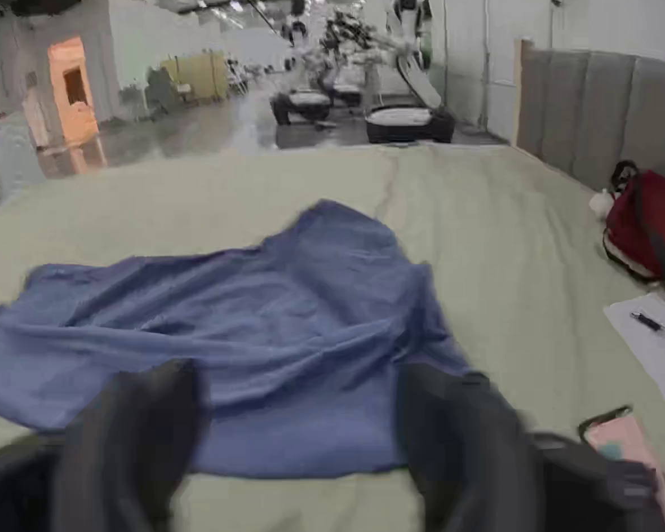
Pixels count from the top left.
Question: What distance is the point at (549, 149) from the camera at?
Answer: about 0.780m

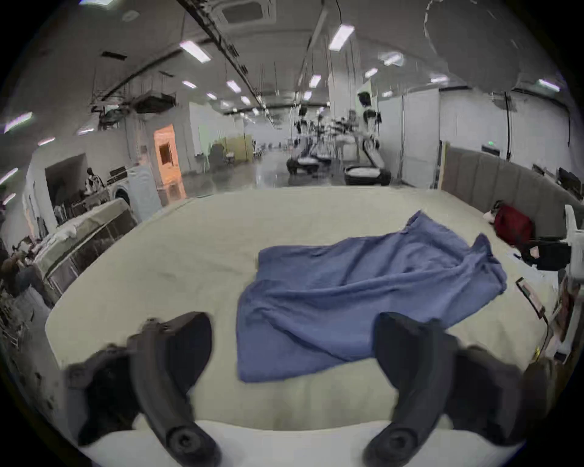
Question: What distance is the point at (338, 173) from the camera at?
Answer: about 3.724m

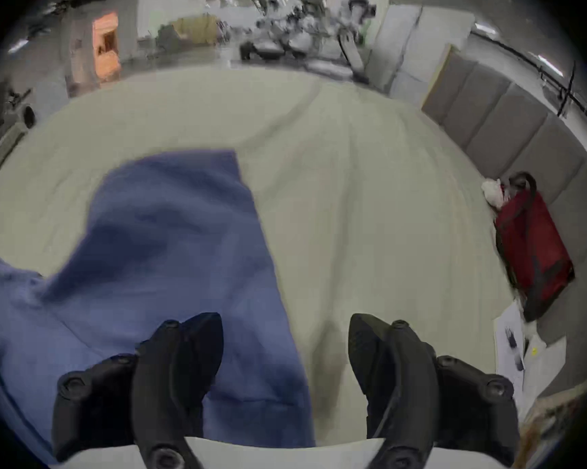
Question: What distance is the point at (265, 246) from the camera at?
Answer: about 0.136m

